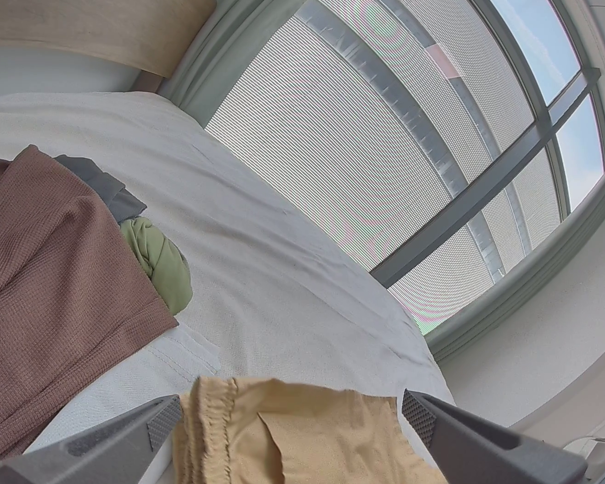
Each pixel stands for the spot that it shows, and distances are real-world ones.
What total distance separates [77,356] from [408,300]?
5.743 ft

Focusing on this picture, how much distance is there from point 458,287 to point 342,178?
3.812 feet

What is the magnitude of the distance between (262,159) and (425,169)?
0.921 metres

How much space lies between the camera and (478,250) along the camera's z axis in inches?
56.42

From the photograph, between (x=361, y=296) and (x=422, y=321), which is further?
(x=422, y=321)

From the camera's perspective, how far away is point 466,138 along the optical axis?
47.99 inches

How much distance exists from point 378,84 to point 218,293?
1253 mm

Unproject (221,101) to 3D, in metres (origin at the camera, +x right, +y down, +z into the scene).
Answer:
(-0.352, -0.648, 0.979)

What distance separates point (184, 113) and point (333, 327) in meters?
1.044

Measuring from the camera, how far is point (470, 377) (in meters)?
1.479

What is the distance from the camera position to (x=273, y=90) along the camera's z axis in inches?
41.44

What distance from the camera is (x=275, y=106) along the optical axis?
1088mm

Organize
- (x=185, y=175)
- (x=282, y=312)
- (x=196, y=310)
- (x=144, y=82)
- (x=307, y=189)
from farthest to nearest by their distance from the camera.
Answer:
(x=307, y=189) > (x=144, y=82) > (x=185, y=175) > (x=282, y=312) > (x=196, y=310)

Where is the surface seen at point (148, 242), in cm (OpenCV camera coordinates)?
(-17.0, -0.4, 23.4)

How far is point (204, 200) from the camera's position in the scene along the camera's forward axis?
19.69 inches

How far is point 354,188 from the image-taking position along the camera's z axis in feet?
4.348

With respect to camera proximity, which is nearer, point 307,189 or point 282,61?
point 282,61

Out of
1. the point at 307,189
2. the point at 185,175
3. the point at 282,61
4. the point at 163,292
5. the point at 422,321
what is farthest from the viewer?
the point at 422,321

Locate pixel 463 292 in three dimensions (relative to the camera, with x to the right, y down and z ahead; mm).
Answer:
(1216, 338, 1572)

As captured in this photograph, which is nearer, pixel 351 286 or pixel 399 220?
pixel 351 286

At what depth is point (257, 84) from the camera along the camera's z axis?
1.030 meters

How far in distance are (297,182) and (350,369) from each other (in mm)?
1025

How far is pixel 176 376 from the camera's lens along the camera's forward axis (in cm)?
17.2
